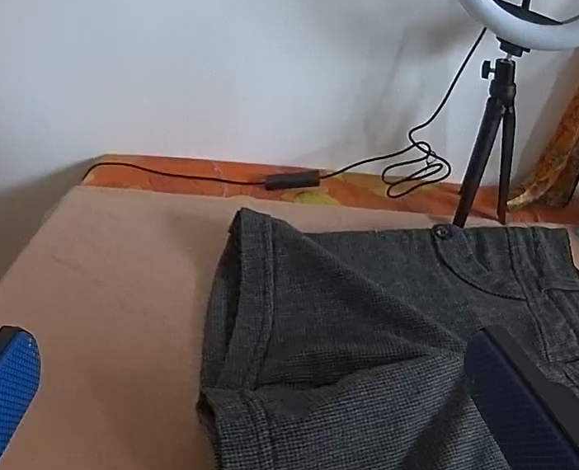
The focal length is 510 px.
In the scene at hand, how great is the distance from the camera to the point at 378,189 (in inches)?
25.10

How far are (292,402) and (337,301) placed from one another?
0.125m

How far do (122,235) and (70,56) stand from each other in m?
0.278

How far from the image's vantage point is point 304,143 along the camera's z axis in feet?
2.149

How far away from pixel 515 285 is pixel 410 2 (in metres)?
0.345

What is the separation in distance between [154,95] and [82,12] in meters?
0.147

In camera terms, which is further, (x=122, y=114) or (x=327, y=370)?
(x=122, y=114)

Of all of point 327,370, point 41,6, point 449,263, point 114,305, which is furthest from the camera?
point 41,6

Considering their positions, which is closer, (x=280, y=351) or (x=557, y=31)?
(x=280, y=351)

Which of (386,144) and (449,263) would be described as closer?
(449,263)

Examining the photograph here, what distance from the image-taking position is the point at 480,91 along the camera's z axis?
1.973ft

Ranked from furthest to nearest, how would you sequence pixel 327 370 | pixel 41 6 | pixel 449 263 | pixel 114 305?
pixel 41 6, pixel 449 263, pixel 114 305, pixel 327 370

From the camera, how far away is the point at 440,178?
0.671 m

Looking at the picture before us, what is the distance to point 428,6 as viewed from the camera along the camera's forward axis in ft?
1.795

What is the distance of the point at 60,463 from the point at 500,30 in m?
0.554

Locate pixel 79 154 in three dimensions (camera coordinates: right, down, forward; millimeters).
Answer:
(-302, -112, 678)

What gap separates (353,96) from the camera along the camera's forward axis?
0.616 m

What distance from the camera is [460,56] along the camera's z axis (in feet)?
1.899

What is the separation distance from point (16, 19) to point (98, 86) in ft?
0.510

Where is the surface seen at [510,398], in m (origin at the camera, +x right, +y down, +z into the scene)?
(0.043, 0.032, 0.088)

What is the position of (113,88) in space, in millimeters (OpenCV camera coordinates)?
(-233, -192, 622)

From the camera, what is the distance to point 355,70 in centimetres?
59.7

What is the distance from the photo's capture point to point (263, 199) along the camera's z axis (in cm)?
59.4
